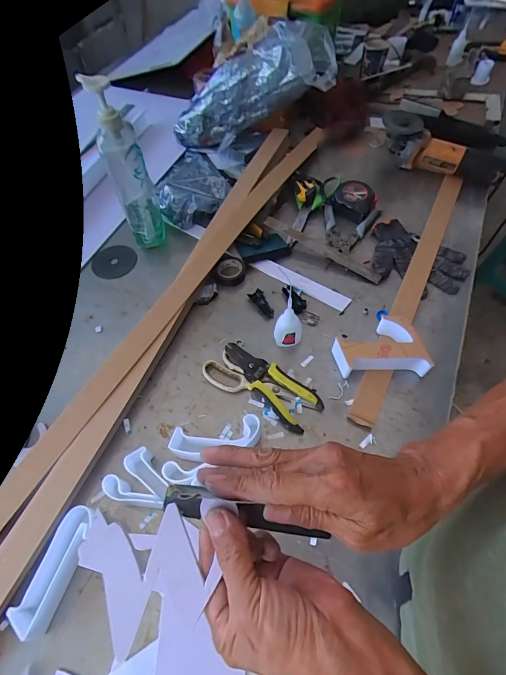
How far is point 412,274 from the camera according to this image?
65.7 centimetres

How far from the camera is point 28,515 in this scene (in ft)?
1.565

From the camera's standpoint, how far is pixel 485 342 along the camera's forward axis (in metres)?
1.429

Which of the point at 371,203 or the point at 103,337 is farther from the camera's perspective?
the point at 371,203

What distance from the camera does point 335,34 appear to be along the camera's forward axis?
45.29 inches

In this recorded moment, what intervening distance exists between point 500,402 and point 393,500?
5.61 inches

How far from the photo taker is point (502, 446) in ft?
0.885

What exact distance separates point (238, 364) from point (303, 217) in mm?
365

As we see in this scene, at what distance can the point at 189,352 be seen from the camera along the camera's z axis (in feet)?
1.962

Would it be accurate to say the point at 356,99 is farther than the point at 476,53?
No

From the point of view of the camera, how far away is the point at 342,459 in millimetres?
252

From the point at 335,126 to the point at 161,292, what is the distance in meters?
0.599

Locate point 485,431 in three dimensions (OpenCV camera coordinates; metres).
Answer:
(0.182, 0.073, 0.279)

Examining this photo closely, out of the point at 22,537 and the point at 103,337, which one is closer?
the point at 22,537

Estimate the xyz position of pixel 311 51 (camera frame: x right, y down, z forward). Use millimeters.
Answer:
(123, -603, 752)

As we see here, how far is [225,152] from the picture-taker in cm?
87.3

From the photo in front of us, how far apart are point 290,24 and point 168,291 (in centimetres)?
59.2

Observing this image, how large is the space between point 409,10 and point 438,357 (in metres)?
1.825

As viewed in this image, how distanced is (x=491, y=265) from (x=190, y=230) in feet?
4.545

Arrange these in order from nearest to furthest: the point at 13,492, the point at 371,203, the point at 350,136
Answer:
the point at 13,492
the point at 371,203
the point at 350,136

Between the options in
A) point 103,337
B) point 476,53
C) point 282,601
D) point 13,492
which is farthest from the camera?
point 476,53

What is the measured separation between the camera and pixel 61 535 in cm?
42.9

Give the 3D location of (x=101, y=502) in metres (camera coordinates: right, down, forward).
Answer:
(-0.204, 0.222, 0.479)
